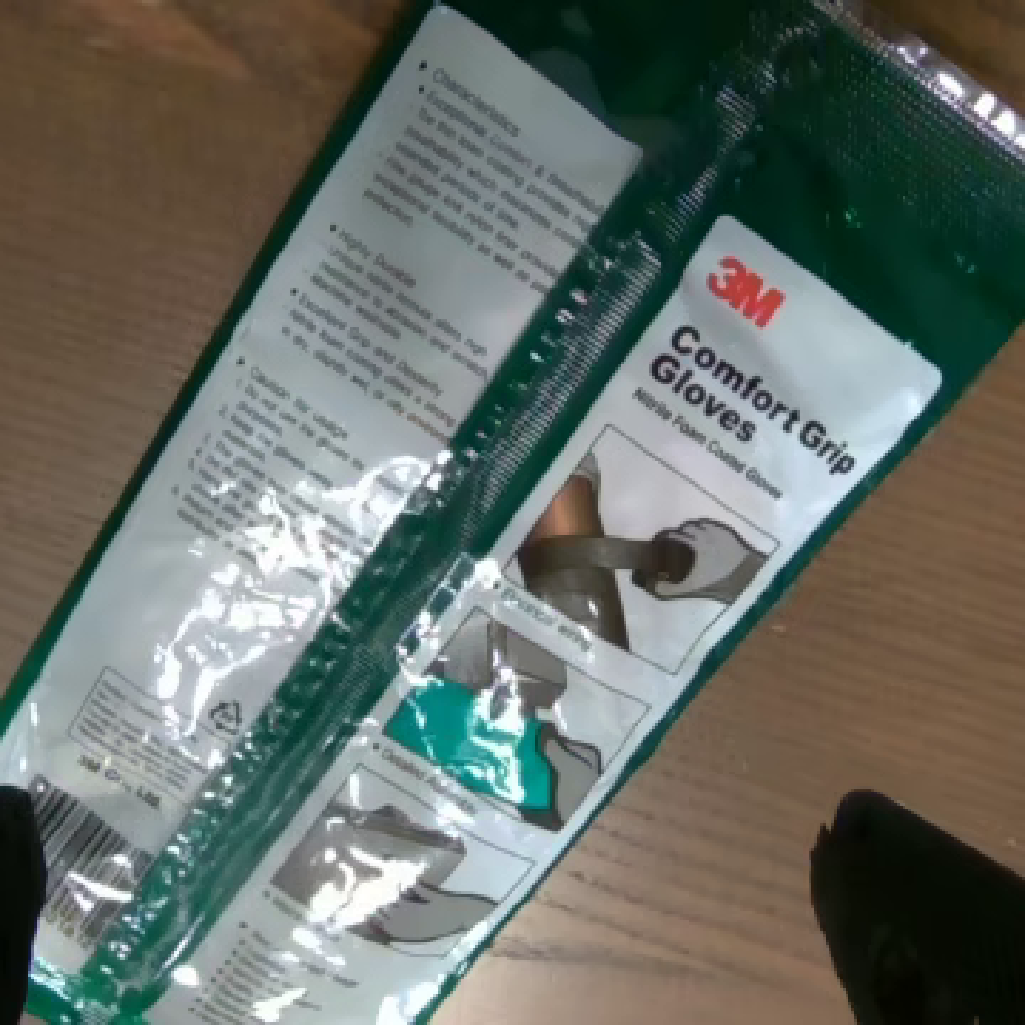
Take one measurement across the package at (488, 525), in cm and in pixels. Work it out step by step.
Real size ~ 13.1 cm
Endpoints: (235, 306), (689, 699)
Size in the image = sqrt((689 - 235)**2 + (699 - 306)**2) = 600 px
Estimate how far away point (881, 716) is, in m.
0.221
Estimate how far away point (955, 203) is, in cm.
18.0
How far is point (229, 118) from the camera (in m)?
0.189
